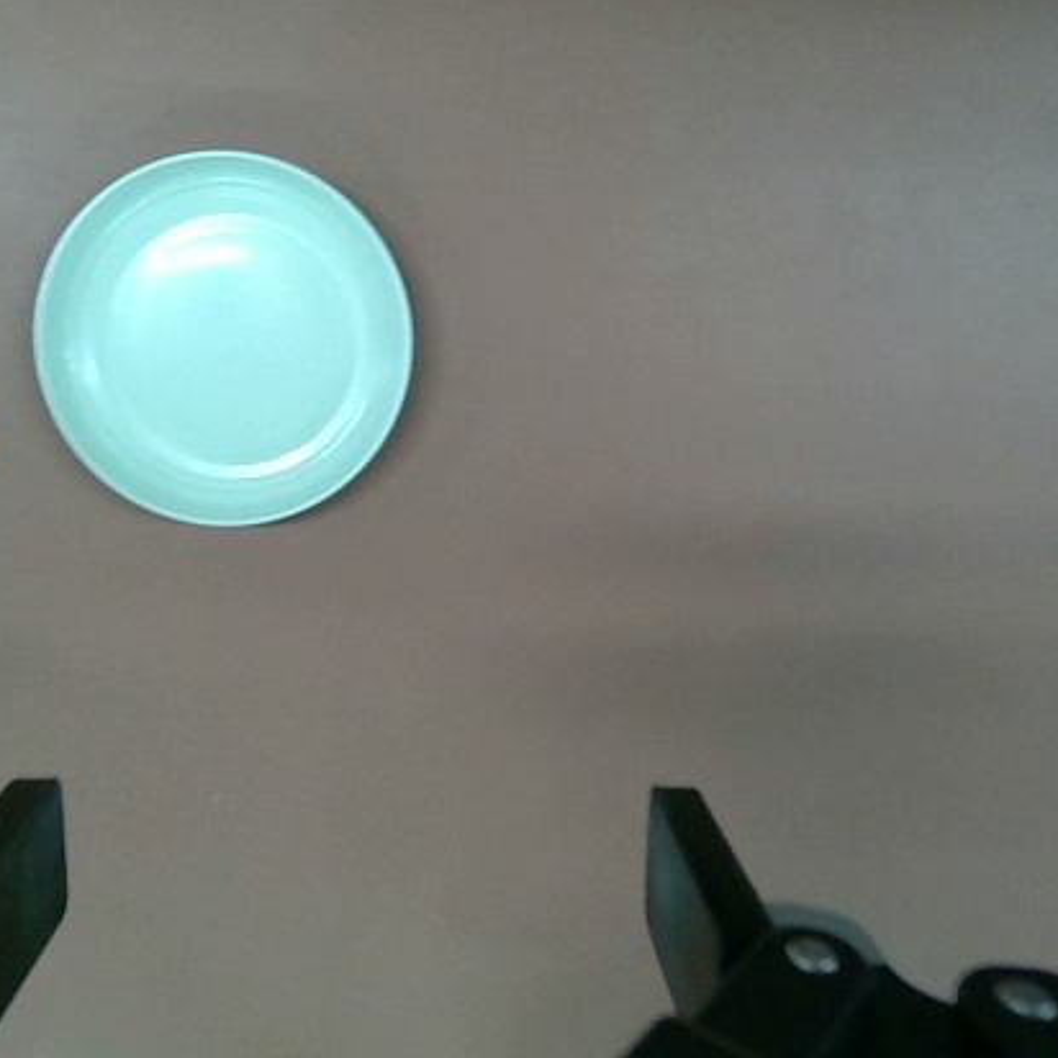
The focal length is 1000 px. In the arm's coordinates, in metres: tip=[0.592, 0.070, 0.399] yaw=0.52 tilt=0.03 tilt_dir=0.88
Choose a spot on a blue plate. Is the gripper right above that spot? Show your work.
Blue plate: at (222, 301)
Spot straight below the gripper: (382, 477)
Gap right in the image ≈ -0.086 m
Gap up in the image ≈ 0.099 m
Image right, in the arm's axes = (cos(yaw), sin(yaw)) = (cos(0.52), sin(0.52)) = (0.868, 0.497)
Image up, in the arm's axes = (-sin(yaw), cos(yaw)) = (-0.497, 0.868)
Move = gap right · image right + gap up · image up = -0.086 · (0.868, 0.497) + 0.099 · (-0.497, 0.868) = (-0.124, 0.043) m
New position = tip + move = (0.592, 0.070) + (-0.124, 0.043) = (0.468, 0.113) m
Distance to move = √((-0.124)² + 0.043²) = 0.131 m
Lined up (within 0.02 m)? 0.131 ≥ 0.02, so no
